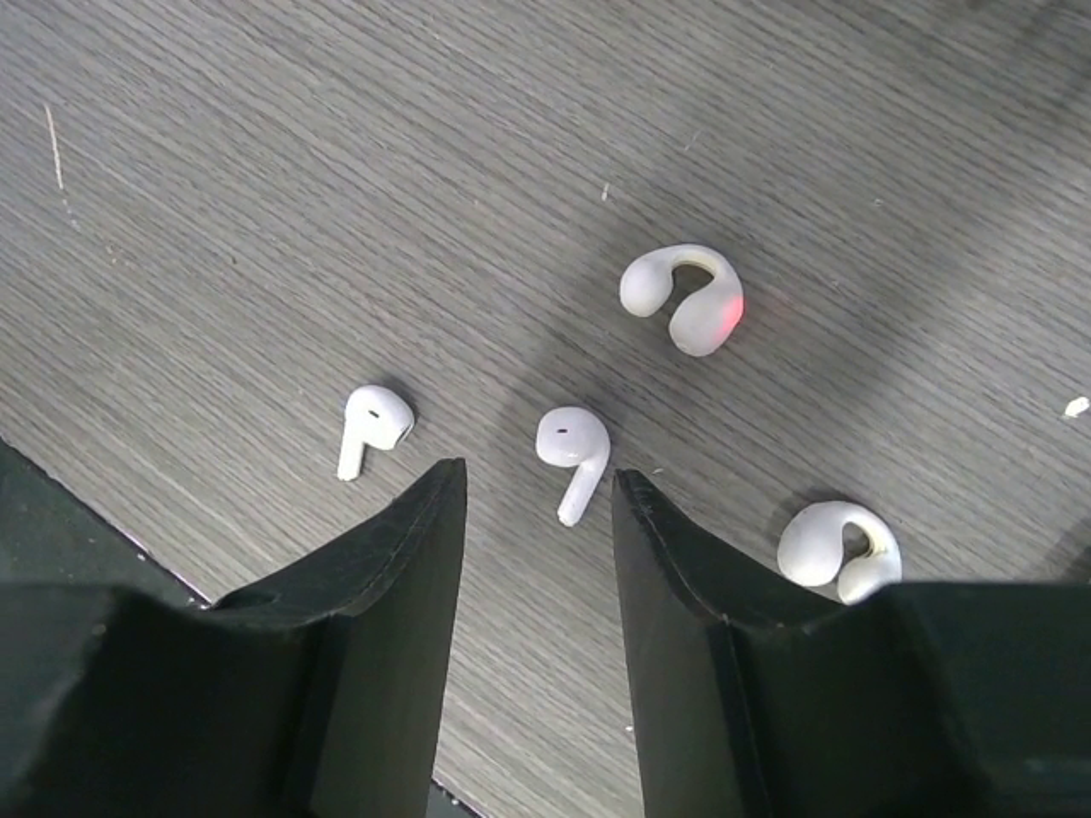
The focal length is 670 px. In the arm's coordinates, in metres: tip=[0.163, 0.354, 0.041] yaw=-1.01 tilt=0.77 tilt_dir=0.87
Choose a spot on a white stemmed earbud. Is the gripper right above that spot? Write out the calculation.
White stemmed earbud: pixel (573, 438)
Where the gripper would land: (555, 471)
Gap right in the image ≈ 0.005 m
Gap up in the image ≈ 0.008 m
Image right, in the arm's axes = (cos(yaw), sin(yaw)) = (cos(-1.01), sin(-1.01)) = (0.532, -0.847)
Image up, in the arm's axes = (-sin(yaw), cos(yaw)) = (0.847, 0.532)
Move = gap right × image right + gap up × image up = 0.005 × (0.532, -0.847) + 0.008 × (0.847, 0.532) = (0.009, 0.000) m
New position = tip + move = (0.163, 0.354) + (0.009, 0.000) = (0.172, 0.354) m
Length of the move = √(0.009² + 0.000²) = 0.009 m
Lined up (within 0.02 m)? 0.009 < 0.02, so yes
